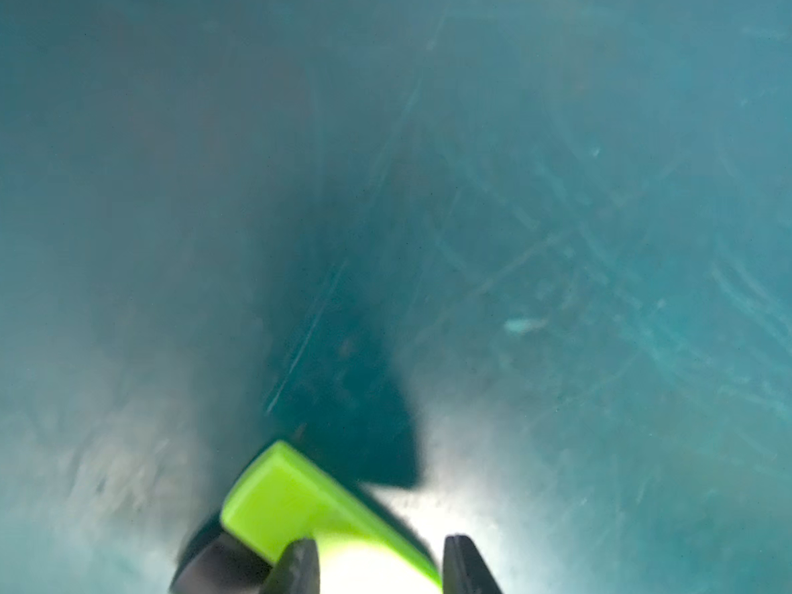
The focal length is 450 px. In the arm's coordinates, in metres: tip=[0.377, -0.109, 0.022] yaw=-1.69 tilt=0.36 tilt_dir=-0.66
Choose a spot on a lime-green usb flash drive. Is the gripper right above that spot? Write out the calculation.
Lime-green usb flash drive: at (304, 507)
Going straight down, the gripper lands at: (376, 495)
Offset right in the picture: about -0.016 m
Offset up in the picture: about 0.003 m
Picture right, in the arm's axes = (cos(yaw), sin(yaw)) = (cos(-1.69), sin(-1.69)) = (-0.119, -0.993)
Picture up, in the arm's axes = (-sin(yaw), cos(yaw)) = (0.993, -0.119)
Move = offset right * picture right + offset up * picture up = -0.016 * (-0.119, -0.993) + 0.003 * (0.993, -0.119) = (0.005, 0.016) m
Goal = tip + move = (0.377, -0.109) + (0.005, 0.016) = (0.382, -0.093) m
Length of the move = sqrt(0.005^2 + 0.016^2) = 0.017 m
Lined up (within 0.02 m)? 0.017 < 0.02, so yes
